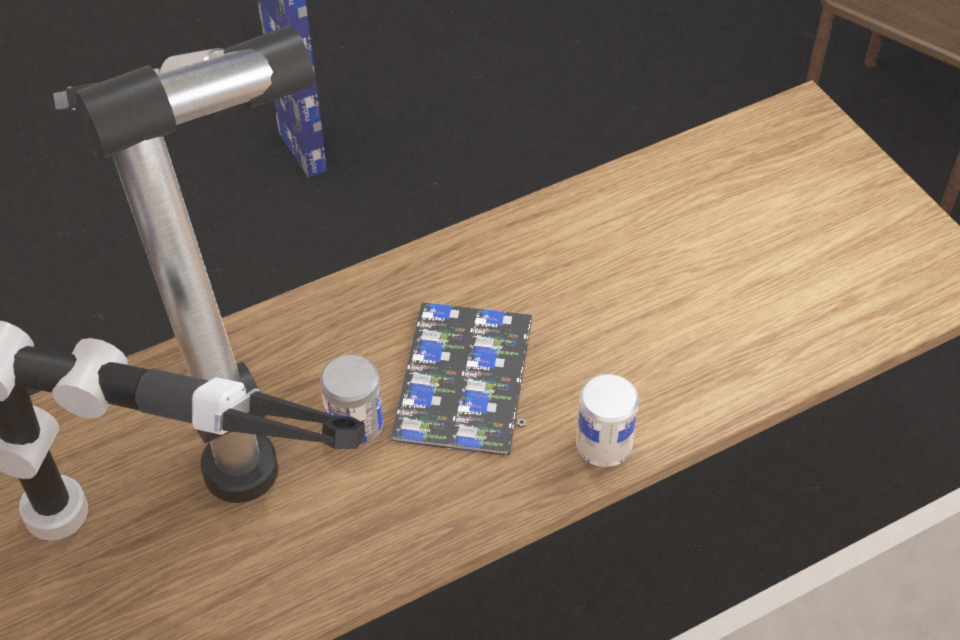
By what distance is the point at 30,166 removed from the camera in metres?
3.41

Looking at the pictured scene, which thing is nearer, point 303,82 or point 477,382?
point 303,82

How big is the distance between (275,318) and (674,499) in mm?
1127

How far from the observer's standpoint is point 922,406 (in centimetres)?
296.7

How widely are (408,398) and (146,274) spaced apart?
1.47 meters

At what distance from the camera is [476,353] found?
6.387ft

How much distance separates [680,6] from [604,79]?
35.5 centimetres

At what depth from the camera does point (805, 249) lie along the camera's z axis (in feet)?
6.80

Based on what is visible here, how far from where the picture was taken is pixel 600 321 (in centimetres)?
199.4

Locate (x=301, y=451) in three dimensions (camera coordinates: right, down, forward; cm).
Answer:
(-23.3, 17.1, 186.3)

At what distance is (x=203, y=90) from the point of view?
1.52m

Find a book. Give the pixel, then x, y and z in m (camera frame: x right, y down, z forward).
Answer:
(463, 379), at (-0.022, 0.080, 1.920)

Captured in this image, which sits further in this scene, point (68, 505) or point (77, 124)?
point (77, 124)

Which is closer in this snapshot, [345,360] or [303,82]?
[303,82]

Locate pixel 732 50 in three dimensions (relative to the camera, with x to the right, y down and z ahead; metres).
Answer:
(0.646, -0.690, 3.656)

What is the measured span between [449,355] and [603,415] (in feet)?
0.90

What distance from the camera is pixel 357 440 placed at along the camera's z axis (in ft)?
4.83

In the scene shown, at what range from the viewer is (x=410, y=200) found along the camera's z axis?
3.34 metres
